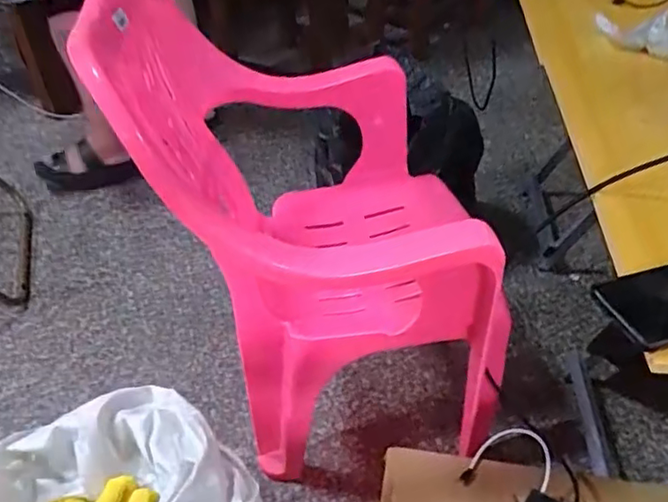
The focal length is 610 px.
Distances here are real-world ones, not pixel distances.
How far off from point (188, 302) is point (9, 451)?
599mm

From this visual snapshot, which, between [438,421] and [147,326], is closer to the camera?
[438,421]

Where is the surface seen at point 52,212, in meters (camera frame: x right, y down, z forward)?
(-0.740, -0.100, 1.610)

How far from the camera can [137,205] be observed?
1.567m

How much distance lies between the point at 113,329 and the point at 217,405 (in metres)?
0.310

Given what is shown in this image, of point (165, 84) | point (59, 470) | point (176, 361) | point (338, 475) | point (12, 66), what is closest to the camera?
point (59, 470)

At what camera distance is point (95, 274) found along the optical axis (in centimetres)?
137.0

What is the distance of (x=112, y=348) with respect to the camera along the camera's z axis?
1.210 m

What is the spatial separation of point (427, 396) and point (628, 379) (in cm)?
36.4

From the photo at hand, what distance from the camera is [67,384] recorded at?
3.749 feet

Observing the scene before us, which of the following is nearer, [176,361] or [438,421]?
[438,421]

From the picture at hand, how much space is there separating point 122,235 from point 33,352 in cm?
39.1

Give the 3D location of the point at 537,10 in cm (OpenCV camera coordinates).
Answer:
(39.1, -46.0, 120.3)

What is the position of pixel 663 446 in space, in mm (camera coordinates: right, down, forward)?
(558, 332, 1013)

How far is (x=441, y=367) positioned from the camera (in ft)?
3.768

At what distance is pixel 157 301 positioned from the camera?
1.310 m

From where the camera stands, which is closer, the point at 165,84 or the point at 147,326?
the point at 165,84

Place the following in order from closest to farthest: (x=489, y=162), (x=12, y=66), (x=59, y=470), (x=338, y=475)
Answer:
(x=59, y=470)
(x=338, y=475)
(x=489, y=162)
(x=12, y=66)

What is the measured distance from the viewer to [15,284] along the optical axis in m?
1.399

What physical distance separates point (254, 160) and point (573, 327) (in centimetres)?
95.5

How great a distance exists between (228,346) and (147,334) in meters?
0.176

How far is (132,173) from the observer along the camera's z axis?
156.0cm

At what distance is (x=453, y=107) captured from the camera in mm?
1219
